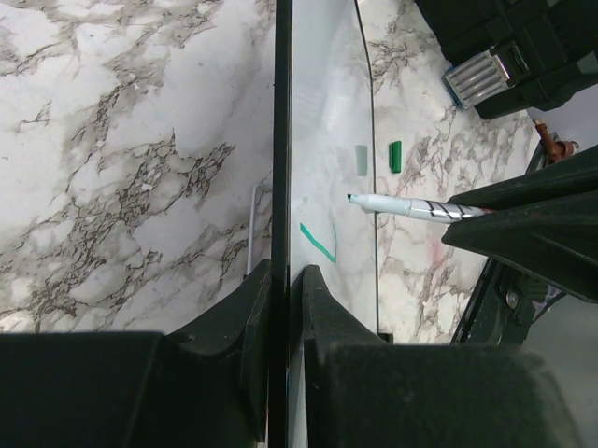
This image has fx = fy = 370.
viewer distance to point (x=283, y=323): 11.5 cm.
lens-to-point (x=401, y=416) distance: 3.1 cm.
point (x=567, y=247) camera distance: 15.8 cm.
distance camera to point (x=227, y=409): 6.2 cm.
point (x=402, y=289) depth (from camera): 45.3 cm.
range to point (x=227, y=165): 34.3 cm.
